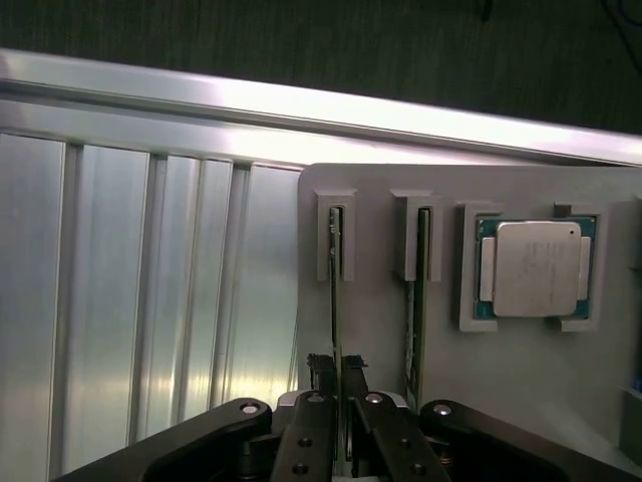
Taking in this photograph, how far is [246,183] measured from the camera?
0.621 feet

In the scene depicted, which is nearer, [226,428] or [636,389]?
[226,428]

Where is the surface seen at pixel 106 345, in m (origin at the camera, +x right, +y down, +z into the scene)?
(-0.107, 0.050, 0.196)

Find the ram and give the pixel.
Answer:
[335, 292]

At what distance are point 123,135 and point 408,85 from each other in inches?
37.39

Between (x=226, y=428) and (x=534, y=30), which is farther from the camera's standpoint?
(x=534, y=30)

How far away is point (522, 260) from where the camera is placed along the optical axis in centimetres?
17.3

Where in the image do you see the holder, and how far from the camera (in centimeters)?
(562,371), 19.2 centimeters

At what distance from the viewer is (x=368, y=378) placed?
0.622 ft

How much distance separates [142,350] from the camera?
197mm

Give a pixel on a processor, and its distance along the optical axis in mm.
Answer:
[529,267], 173 mm

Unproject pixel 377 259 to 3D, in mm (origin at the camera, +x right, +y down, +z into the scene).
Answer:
(27, 7, 185)

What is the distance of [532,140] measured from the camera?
0.616 ft

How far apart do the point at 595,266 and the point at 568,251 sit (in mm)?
16

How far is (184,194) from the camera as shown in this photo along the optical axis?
0.619 feet

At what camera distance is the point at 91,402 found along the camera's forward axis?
199 millimetres

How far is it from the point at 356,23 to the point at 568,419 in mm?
1022

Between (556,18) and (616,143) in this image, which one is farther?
(556,18)

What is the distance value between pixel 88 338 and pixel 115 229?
5.7 cm

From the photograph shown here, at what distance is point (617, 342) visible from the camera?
191mm
